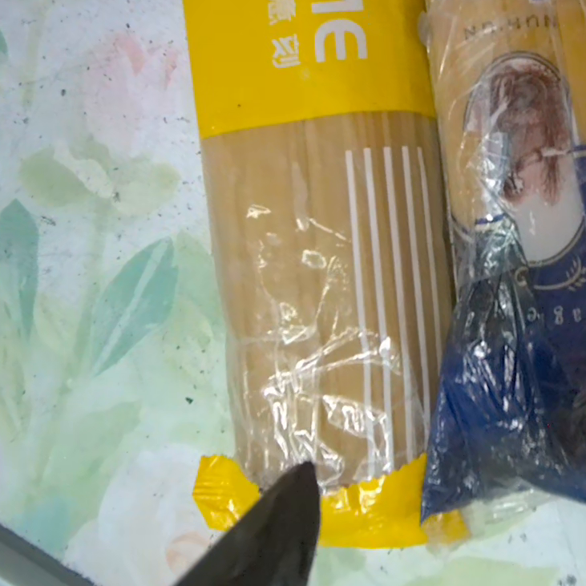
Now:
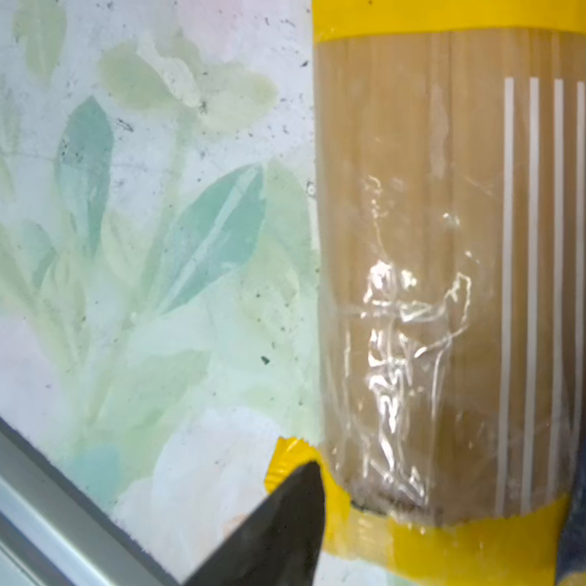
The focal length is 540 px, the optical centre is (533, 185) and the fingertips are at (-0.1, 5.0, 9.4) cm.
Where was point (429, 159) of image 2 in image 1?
[295, 218]
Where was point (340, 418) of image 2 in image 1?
[245, 427]
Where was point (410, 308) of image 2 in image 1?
[290, 332]
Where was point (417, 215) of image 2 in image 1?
[289, 261]
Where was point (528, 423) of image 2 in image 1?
[387, 404]
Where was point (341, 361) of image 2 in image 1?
[241, 382]
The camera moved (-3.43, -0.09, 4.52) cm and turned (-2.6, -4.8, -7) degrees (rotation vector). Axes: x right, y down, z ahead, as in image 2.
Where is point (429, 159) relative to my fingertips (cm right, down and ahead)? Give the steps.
Same point in image 1: (295, 218)
Lens distortion: small
With the camera's turn undone = (295, 218) rotated by (2.6, 4.8, 7) degrees = (347, 167)
Parallax in x = 347 - 429 = -82 px
Pixels from centre = 347 - 533 = -186 px
Depth = (focal length * move right - pixels from centre * move ahead) / parallax = (540 * (-3.43) - (-186) * 4.52) / (-82) = (-1852.2 - (-840.72)) / (-82) = -1011.48 / (-82) = 12.3 cm
Right of the camera = (x - centre x) * depth / focal length = (429 - 533) * 12.3 / 540 = -2.4 cm
Down from the camera = (y - centre y) * depth / focal length = (159 - 185) * 12.3 / 540 = -0.6 cm
Offset = (right, down, depth) - fingertips = (-2.4, -0.6, 12.3) - (-0.1, 5.0, 9.4) = (-2.3, -5.6, 2.9) cm
Between the fingers? no
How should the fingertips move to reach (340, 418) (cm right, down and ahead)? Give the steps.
Same point in image 1: (245, 427)
Lens distortion: small, but non-square pixels can throw off triangulation
Depth ≈ 12.5 cm
Right of the camera ≈ -4.5 cm
Down from the camera ≈ 5.0 cm
Offset = (right, down, depth) - fingertips = (-4.5, 5.0, 12.5) - (-0.1, 5.0, 9.4) = (-4.4, 0.0, 3.1) cm
Between the fingers? no
